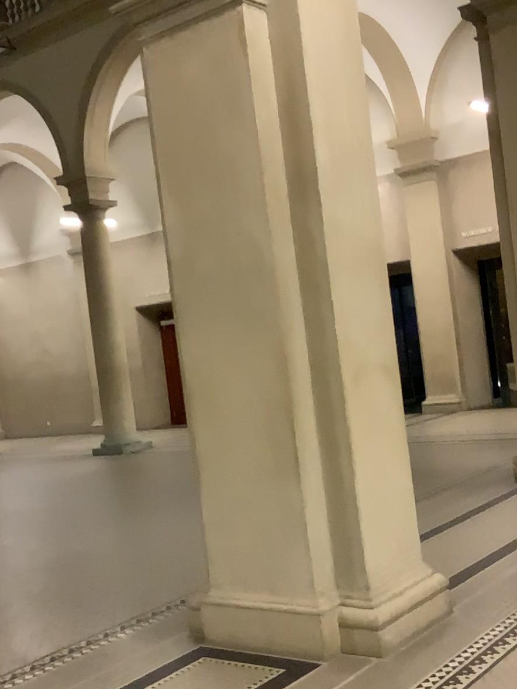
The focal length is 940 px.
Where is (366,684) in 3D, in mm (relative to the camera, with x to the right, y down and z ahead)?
(445, 1400, 3828)

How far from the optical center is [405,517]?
4653mm

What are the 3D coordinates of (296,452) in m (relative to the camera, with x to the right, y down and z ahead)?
(0.18, 0.50, 4.39)

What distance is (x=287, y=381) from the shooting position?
4362 millimetres

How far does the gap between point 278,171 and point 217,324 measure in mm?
783

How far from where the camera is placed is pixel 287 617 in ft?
14.3

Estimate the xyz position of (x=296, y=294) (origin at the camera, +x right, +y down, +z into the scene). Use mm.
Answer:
(176, -235, 4360)

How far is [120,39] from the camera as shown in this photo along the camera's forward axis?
4787mm

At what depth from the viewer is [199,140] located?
4497 mm

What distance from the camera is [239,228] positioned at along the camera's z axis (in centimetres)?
441

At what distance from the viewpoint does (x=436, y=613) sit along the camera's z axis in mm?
4570

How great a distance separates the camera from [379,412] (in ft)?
15.1

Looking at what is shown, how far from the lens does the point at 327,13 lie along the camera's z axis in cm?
455
